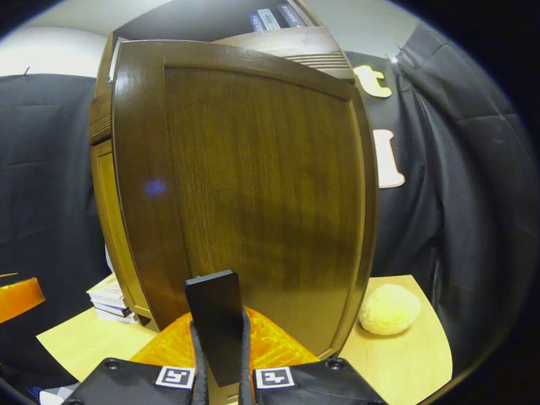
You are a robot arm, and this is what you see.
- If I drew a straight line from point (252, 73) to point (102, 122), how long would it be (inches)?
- They're about 15.8 in apart.
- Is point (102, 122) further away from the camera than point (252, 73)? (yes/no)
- yes
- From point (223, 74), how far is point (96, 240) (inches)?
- approx 46.7 in
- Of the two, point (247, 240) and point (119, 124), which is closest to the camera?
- That would be point (119, 124).
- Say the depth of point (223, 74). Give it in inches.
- It's 5.2 in away.
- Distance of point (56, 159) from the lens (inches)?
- The camera is 26.3 in from point (56, 159).
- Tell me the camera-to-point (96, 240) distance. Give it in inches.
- Point (96, 240) sits about 33.3 in away.
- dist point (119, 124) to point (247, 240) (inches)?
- It comes to 5.0 in.
